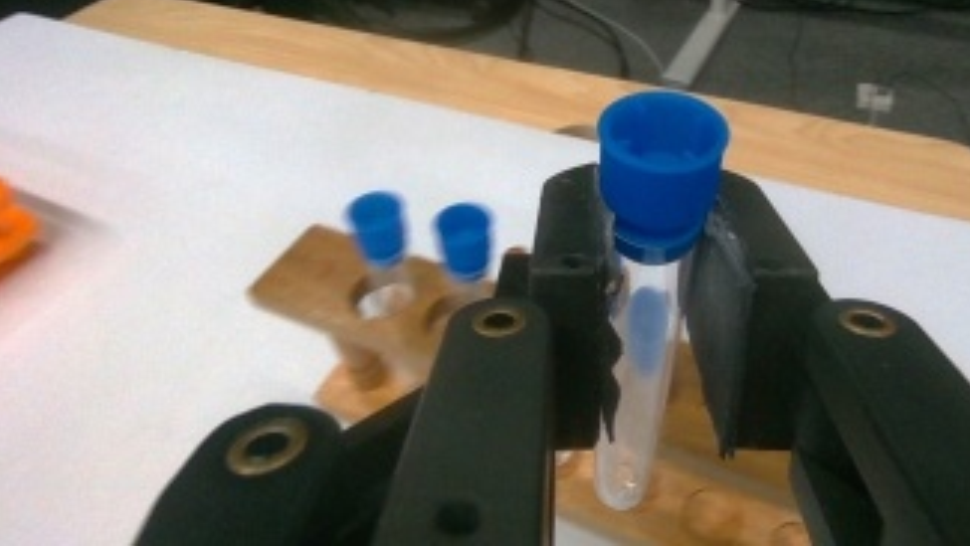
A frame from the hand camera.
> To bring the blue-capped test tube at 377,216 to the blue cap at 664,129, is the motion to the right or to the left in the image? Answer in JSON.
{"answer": "right"}
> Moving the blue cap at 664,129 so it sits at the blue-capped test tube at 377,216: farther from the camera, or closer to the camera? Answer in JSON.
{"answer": "farther"}
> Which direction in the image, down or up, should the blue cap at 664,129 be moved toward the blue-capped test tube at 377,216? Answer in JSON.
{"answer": "down"}
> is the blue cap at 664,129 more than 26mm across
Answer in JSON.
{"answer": false}
